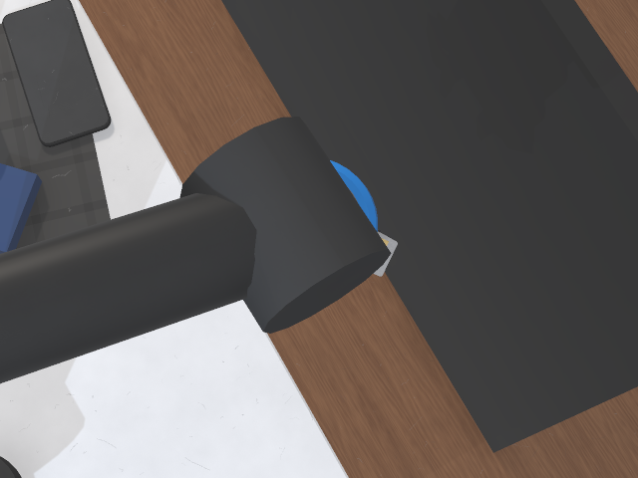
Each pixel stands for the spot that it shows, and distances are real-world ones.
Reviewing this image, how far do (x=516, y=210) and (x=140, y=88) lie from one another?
0.970 m

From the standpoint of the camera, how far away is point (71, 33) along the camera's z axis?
113.0 cm

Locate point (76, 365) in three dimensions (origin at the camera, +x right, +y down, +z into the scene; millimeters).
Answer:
(-229, 120, 1051)

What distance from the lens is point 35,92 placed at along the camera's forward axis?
1.113m

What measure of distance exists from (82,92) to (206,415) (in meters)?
0.347

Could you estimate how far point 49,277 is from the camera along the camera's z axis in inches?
19.36

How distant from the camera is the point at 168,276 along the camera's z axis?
50.7 centimetres

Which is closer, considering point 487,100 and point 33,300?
point 33,300

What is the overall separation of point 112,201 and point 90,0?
88.8 cm

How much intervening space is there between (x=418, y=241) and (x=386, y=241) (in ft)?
2.371

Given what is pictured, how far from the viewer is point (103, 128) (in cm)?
110.8

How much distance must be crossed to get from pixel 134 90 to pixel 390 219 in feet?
1.805

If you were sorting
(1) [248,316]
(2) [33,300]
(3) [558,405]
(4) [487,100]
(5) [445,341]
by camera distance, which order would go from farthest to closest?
(5) [445,341], (3) [558,405], (1) [248,316], (4) [487,100], (2) [33,300]

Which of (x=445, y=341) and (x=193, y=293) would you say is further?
(x=445, y=341)

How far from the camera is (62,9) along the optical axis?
1.137m

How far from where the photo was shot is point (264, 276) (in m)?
0.519

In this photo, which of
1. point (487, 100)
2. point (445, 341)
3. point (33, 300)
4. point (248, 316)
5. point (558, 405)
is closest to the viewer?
point (33, 300)

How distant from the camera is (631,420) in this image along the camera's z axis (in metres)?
1.710

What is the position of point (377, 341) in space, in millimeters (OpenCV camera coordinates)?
(91, 159, 1737)

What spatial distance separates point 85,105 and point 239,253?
2.099 feet

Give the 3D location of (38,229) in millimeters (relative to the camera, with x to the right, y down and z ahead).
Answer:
(-273, -9, 1084)

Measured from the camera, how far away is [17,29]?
3.709ft
